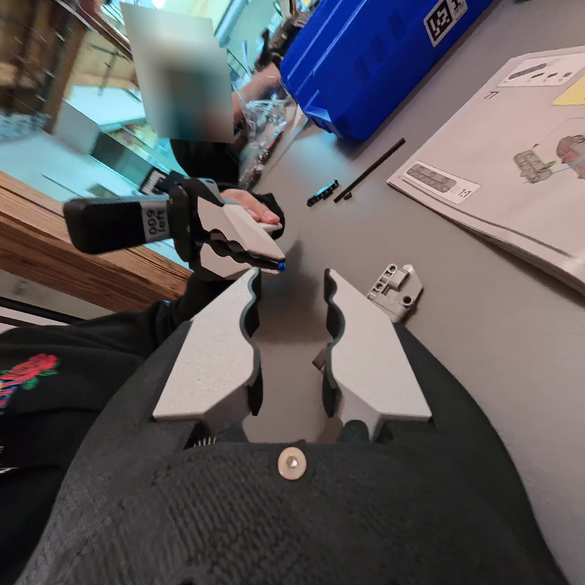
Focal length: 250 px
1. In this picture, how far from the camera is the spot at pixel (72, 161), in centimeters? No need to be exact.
That's 391 centimeters.
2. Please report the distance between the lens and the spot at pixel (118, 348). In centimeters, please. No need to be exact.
Roughly 39 centimeters.
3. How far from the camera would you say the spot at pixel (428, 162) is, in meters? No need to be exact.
It's about 0.22 meters away.
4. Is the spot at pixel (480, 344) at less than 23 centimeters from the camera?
Yep
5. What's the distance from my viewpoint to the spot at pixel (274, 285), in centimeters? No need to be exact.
33 centimeters.
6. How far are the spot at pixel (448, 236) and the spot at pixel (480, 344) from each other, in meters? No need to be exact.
approx 0.08 meters
